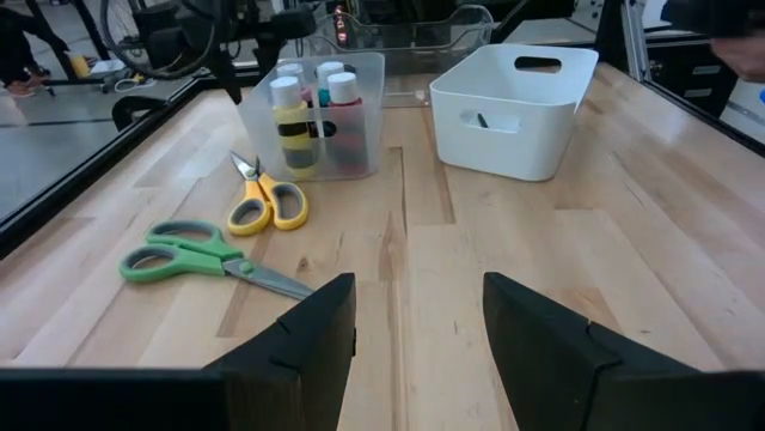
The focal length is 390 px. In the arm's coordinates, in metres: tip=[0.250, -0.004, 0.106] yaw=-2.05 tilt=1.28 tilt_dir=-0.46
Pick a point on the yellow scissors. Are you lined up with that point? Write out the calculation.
Yellow scissors: pixel (277, 196)
Going straight down, the gripper lands: below the image
Gap right in the image ~ -0.129 m
Gap up in the image ~ 0.250 m
Image right, in the arm's axes = (cos(yaw), sin(yaw)) = (cos(-2.05), sin(-2.05)) = (-0.461, -0.887)
Image up, in the arm's axes = (-sin(yaw), cos(yaw)) = (0.887, -0.461)
Move = gap right * image right + gap up * image up = -0.129 * (-0.461, -0.887) + 0.250 * (0.887, -0.461) = (0.281, -0.001) m
Goal = tip + move = (0.250, -0.004) + (0.281, -0.001) = (0.531, -0.005) m
Distance to move = sqrt(0.281**2 + (-0.001)**2) = 0.281 m
Lined up (within 0.02 m)? 0.281 >= 0.02, so no
